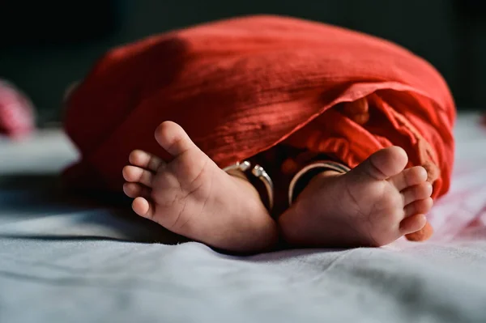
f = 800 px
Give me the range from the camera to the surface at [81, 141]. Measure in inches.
19.8 inches
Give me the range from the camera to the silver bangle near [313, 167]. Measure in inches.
15.4 inches
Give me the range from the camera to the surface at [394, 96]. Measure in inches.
16.1 inches
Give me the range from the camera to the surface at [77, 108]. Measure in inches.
20.0 inches
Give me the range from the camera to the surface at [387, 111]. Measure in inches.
15.7 inches
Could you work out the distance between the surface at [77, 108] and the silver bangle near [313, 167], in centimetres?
18.5 centimetres
